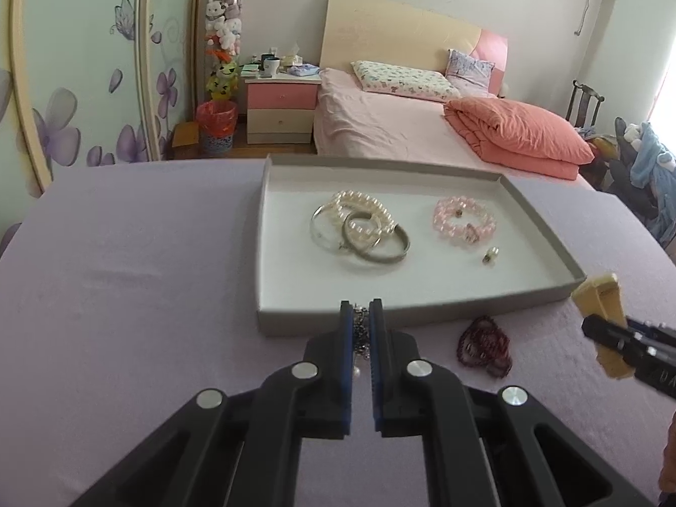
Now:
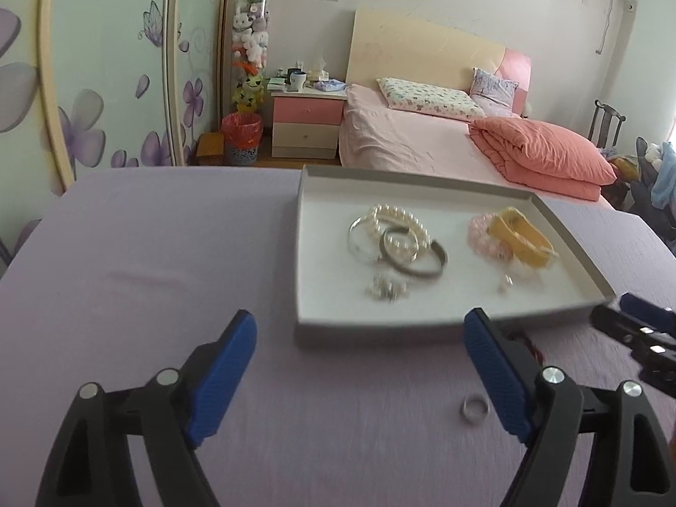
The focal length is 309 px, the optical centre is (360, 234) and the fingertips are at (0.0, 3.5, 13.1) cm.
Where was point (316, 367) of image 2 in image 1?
[280, 353]
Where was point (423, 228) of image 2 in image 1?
[387, 213]
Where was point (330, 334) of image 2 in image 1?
[290, 321]
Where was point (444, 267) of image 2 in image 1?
[407, 252]
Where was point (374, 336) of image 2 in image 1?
[333, 323]
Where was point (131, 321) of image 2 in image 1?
[108, 317]
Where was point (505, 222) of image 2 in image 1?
[473, 205]
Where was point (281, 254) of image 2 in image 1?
[246, 244]
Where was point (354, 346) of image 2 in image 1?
[314, 332]
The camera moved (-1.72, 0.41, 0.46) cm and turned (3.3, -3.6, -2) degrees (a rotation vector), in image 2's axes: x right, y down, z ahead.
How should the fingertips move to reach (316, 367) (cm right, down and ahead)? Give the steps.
Same point in image 1: (280, 353)
Lens distortion: too large to triangulate
Depth by eye ≈ 19.4 cm
Right of the camera ≈ -3.0 cm
Down from the camera ≈ 9.0 cm
From the fingertips = (right, down, depth) - fingertips = (-3.0, 9.0, 19.4) - (0.0, 3.5, 13.1) = (-3.0, 5.5, 6.3) cm
Between the fingers? no
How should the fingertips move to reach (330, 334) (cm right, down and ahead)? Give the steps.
Same point in image 1: (290, 321)
Lens distortion: too large to triangulate
Depth by eye ≈ 19.0 cm
Right of the camera ≈ -2.0 cm
Down from the camera ≈ 6.4 cm
From the fingertips = (right, down, depth) - fingertips = (-2.0, 6.4, 19.0) - (0.0, 3.5, 13.1) = (-2.0, 2.9, 5.9) cm
Between the fingers? no
